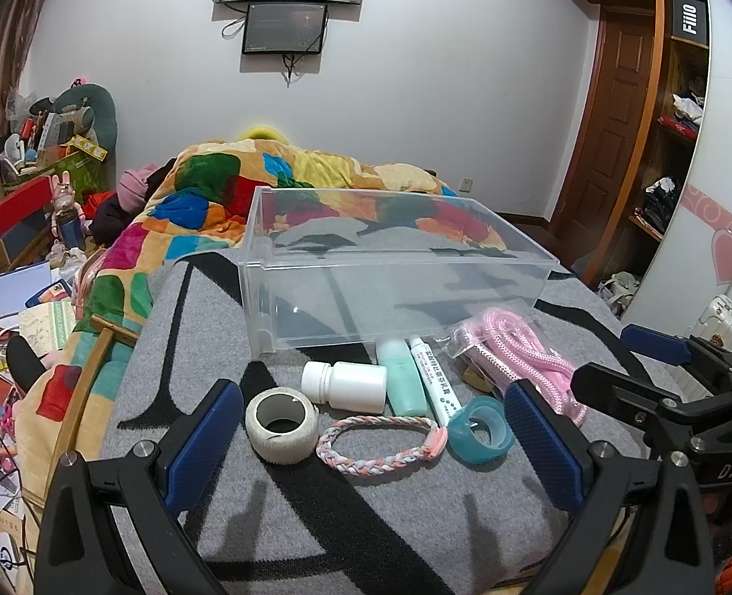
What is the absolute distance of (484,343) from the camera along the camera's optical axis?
209mm

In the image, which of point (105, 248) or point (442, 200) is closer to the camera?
point (442, 200)

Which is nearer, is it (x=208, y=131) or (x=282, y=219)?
(x=282, y=219)

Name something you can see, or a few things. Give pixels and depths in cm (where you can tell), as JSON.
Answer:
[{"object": "teal tape ring", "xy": [481, 434]}, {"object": "mint tube", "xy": [399, 378], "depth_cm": 19.8}, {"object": "empty clear plastic bin", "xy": [497, 263]}, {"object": "white tube", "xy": [434, 385], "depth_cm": 19.7}, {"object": "braided bracelet", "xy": [380, 446]}, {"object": "white bottle", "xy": [345, 380], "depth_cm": 17.5}]

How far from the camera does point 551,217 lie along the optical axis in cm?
222.9

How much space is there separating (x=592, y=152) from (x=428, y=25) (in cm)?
145.1

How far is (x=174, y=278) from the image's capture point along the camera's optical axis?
0.276 metres

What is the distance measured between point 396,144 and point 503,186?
3.017 ft

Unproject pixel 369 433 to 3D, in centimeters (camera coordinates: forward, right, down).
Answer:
(17.4, 0.2, 8.0)

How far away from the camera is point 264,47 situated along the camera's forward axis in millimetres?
1104

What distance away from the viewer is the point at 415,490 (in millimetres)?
145

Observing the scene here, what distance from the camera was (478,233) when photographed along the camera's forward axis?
35.2 cm

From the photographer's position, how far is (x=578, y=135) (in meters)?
1.763

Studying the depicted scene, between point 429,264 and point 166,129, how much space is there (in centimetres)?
176.8

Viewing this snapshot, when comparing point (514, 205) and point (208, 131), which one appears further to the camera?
point (514, 205)

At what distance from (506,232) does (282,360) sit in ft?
0.827

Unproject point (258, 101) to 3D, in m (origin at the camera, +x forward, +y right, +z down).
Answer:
(1.344, -0.571, -1.020)

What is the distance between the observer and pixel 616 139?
1413 mm
